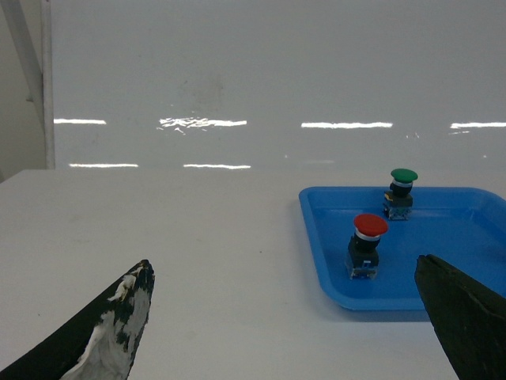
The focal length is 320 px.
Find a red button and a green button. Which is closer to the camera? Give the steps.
Red button: pixel (369, 225), depth ≈ 35.9 cm
Green button: pixel (405, 176), depth ≈ 47.7 cm
Compare the depths: 35.9 < 47.7
Closer to the camera: red button
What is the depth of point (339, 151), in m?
0.693
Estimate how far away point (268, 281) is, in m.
0.391
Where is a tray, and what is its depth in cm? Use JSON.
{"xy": [455, 225], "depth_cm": 49.7}
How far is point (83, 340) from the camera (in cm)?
6.6
